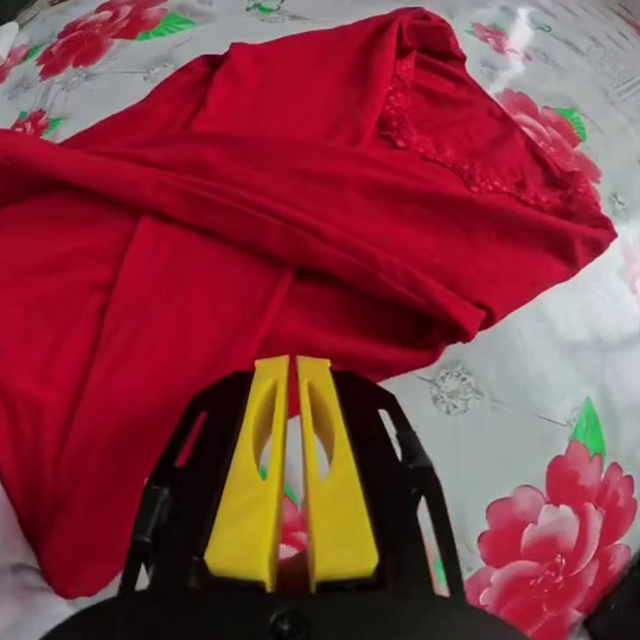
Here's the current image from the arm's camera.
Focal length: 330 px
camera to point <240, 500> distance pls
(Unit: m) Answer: 0.065 meters
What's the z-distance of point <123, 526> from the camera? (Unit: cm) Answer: 16.7 centimeters
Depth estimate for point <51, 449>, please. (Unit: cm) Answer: 17.5 centimeters
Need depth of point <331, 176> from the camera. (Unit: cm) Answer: 23.9 centimeters
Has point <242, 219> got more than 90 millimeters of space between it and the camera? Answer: yes
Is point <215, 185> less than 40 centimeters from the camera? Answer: yes
